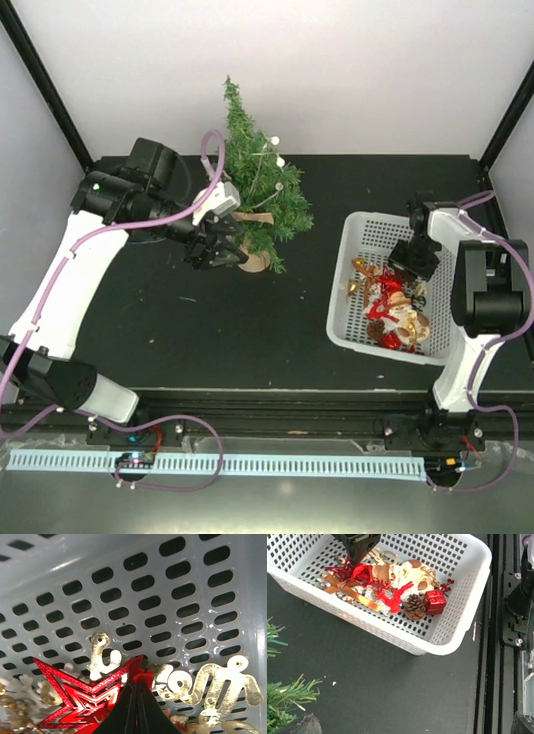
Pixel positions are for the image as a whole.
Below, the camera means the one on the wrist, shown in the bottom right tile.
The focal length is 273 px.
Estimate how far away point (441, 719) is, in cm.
43.9
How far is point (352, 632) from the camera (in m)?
0.471
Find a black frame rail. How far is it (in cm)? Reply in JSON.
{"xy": [499, 642], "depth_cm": 53.9}
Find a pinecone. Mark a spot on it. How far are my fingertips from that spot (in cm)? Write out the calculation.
Where the fingertips would meet: at (418, 729), depth ≈ 9.6 cm
Pinecone: at (414, 605), depth ≈ 48.5 cm
Ahead = object depth - fingertip depth = 48.5 - 9.6 = 38.9 cm
Right of the fingertips ≈ -0.4 cm
Down from the fingertips ≈ -8.6 cm
Total distance = √(ahead² + right² + down²) = √(38.9² + (-0.4)² + (-8.6)²) = 39.8 cm
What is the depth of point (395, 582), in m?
0.514
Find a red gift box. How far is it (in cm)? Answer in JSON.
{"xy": [435, 601], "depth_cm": 49.4}
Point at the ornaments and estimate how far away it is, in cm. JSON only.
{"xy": [381, 586], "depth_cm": 50.4}
